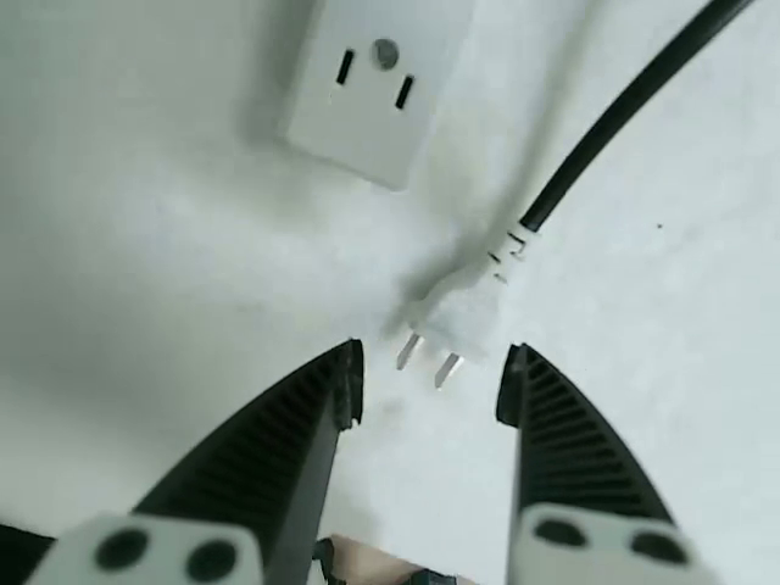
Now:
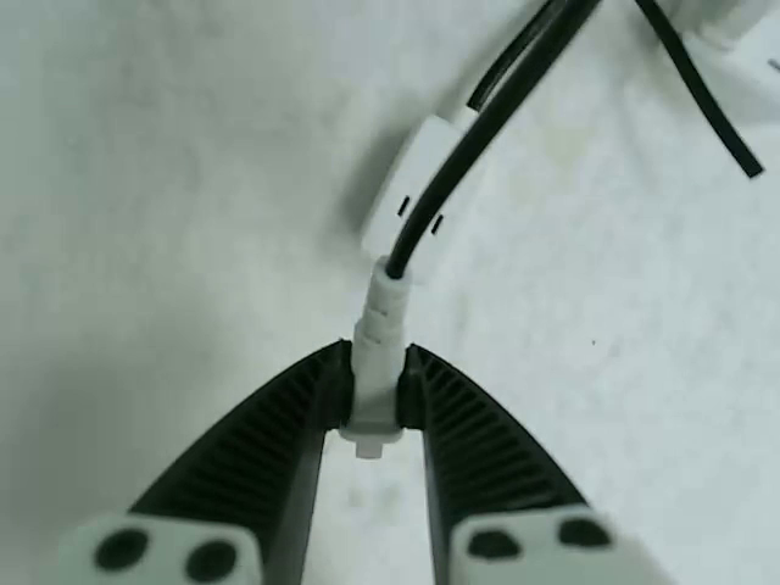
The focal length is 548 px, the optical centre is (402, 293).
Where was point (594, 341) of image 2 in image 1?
[663, 226]
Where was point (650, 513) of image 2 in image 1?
[716, 420]
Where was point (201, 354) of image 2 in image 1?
[125, 282]
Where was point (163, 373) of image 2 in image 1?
[87, 307]
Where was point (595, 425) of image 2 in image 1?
[654, 331]
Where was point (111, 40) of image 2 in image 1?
out of view
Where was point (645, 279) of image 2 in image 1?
[756, 128]
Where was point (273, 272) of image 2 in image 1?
[186, 169]
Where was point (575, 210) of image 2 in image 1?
[651, 20]
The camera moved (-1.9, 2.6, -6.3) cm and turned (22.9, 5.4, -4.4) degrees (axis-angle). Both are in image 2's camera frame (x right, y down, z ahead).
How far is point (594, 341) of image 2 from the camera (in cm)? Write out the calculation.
In image 1: (663, 226)
Lens distortion: small
With the camera's turn undone = (663, 226) rotated by (-22.9, -5.4, 4.4) degrees = (606, 466)
Disparity in y = 466 - 341 = 125 px
Pixels from centre = 466 - 293 = 173 px
Depth = (focal length × move down - pixels from centre × move ahead) / disparity = (548 × 2.6 - 173 × (-6.3)) / 125 = (1424.8 - (-1089.9)) / 125 = 2514.7 / 125 = 20.1 cm
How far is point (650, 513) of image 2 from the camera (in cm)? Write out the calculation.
In image 1: (716, 420)
Lens distortion: small
With the camera's turn undone = (716, 420) rotated by (-22.9, -5.4, 4.4) degrees = (685, 703)
Disparity in y = 703 - 513 = 190 px
Pixels from centre = 703 - 293 = 410 px
Depth = (focal length × move down - pixels from centre × move ahead) / disparity = (548 × 2.6 - 410 × (-6.3)) / 190 = (1424.8 - (-2583)) / 190 = 4007.8 / 190 = 21.1 cm
